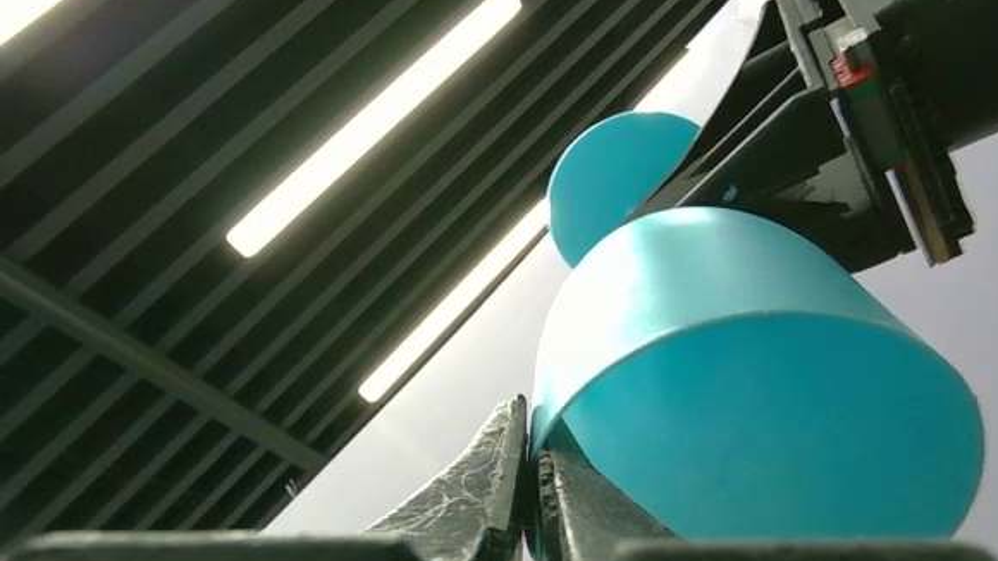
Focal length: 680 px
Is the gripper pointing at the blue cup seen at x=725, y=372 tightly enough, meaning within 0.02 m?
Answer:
No.
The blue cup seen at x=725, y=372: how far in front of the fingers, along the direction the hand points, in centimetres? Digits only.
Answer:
1.7
